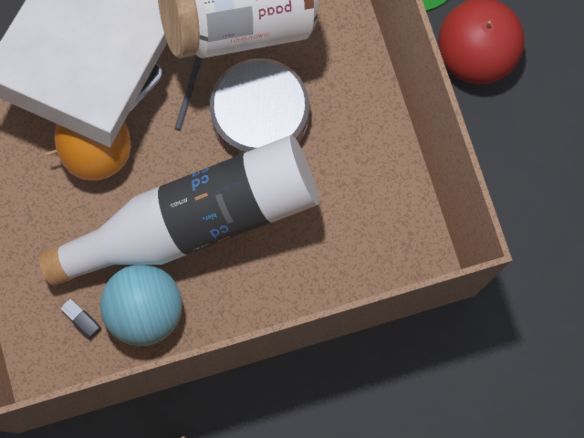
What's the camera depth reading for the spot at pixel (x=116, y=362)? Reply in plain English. The estimated depth of the spot at pixel (x=116, y=362) from the camera is 96.3 cm.
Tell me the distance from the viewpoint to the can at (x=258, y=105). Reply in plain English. The can at (x=258, y=105) has a depth from the camera of 97.4 cm.
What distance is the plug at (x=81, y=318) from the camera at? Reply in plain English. From the viewpoint of this photo, the plug at (x=81, y=318) is 95.8 cm away.
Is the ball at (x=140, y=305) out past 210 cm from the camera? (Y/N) N
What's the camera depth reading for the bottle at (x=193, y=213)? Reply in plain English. The camera is separated from the bottle at (x=193, y=213) by 90.1 cm.
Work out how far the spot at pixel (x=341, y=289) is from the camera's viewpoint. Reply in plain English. The z-distance from the camera to the spot at pixel (x=341, y=289) is 97.6 cm.
